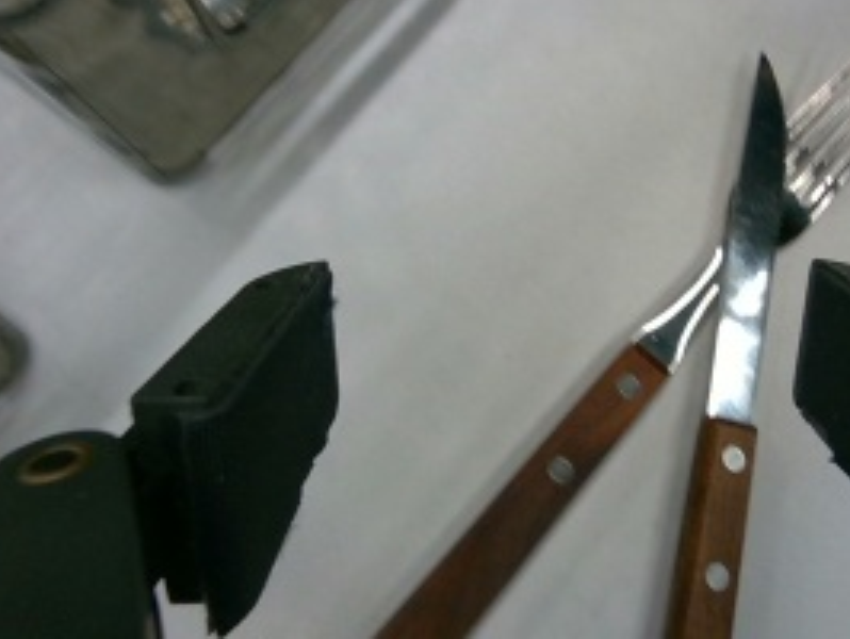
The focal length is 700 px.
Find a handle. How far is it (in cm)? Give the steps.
Pixel: (445, 605)
Opposite edges: (506, 488), (550, 526)
Size in pixels = √((550 - 506)² + (526 - 488)²) = 58 px
Physical size ≈ 1.4 cm
Distance = focal length · physical size / size in pixels = 700 · 1.4 / 58 = 16.9 cm
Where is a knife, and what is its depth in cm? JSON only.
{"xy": [704, 589], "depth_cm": 16.1}
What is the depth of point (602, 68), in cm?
21.0
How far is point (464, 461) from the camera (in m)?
0.176
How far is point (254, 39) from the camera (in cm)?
17.8
